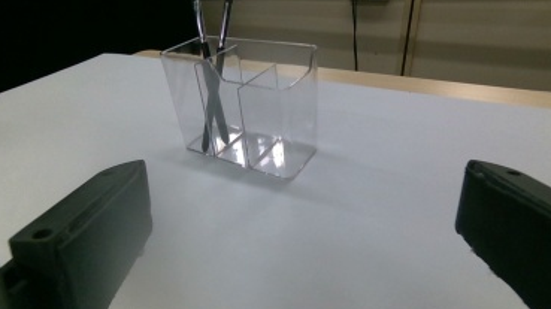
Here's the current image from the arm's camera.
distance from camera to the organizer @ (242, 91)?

25.2 centimeters

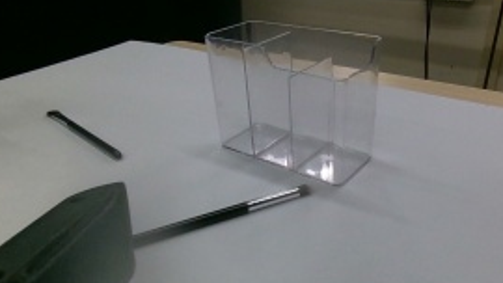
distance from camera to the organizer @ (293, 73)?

28.0 centimeters

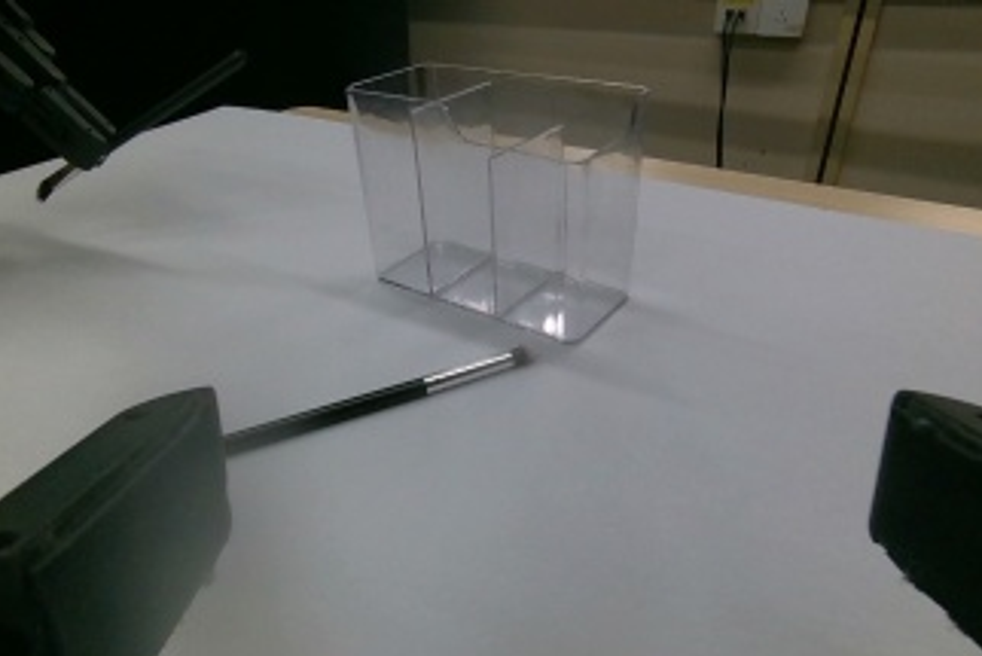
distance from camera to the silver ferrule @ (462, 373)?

28.1 centimeters

